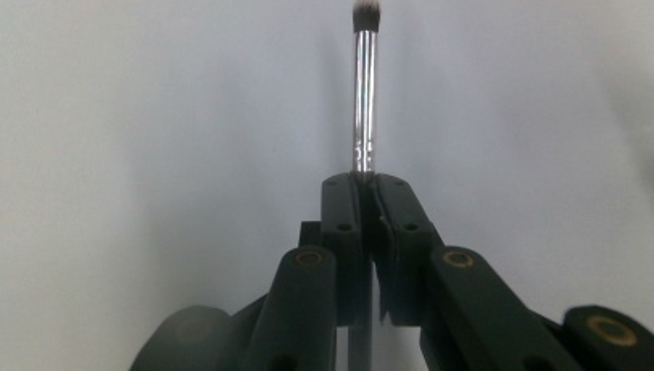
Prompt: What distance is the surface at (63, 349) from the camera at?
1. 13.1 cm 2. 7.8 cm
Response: 1

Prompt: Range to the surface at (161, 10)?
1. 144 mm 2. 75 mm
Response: 1

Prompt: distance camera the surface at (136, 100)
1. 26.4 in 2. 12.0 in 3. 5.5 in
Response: 3

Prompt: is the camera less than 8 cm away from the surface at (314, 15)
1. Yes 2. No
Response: 2

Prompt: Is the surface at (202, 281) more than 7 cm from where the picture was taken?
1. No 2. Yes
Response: 2

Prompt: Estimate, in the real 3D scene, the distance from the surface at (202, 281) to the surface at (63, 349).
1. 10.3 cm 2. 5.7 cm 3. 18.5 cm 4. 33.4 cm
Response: 2

